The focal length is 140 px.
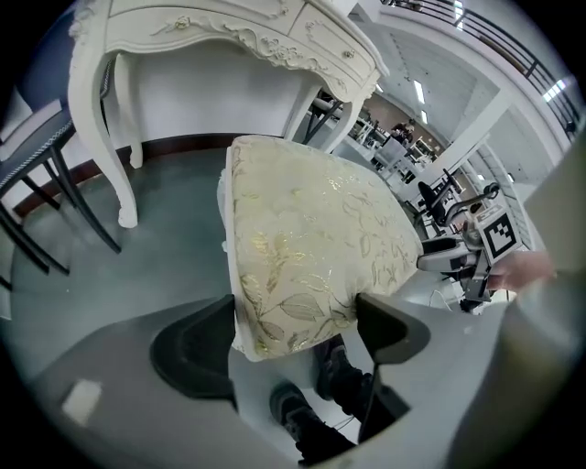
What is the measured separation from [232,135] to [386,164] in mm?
2698

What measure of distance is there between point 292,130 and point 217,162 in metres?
0.54

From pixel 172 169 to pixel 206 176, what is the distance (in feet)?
0.62

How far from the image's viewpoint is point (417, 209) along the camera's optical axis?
5.000 ft

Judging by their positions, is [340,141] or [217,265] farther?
[340,141]

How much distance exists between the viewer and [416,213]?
1.44 meters

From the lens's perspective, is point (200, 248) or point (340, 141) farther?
point (340, 141)

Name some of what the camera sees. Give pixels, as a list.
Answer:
- dark-framed chair [36,162]
- white carved dressing table [211,38]
- stool [310,238]

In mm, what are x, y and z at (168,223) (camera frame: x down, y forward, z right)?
(-38, 419, -479)

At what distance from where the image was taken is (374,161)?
2598 millimetres

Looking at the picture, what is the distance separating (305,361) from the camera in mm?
375

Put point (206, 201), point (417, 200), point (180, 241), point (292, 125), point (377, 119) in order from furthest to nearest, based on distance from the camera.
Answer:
point (377, 119) > point (417, 200) > point (292, 125) > point (206, 201) > point (180, 241)

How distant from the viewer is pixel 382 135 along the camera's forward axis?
12.088ft

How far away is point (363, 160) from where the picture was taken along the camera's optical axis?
1981 mm

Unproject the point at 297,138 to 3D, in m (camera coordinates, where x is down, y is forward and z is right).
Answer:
(-0.944, 1.215, 0.021)

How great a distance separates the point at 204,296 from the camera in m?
0.37

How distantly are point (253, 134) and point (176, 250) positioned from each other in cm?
82.9

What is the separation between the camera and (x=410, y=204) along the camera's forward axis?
1.56 metres
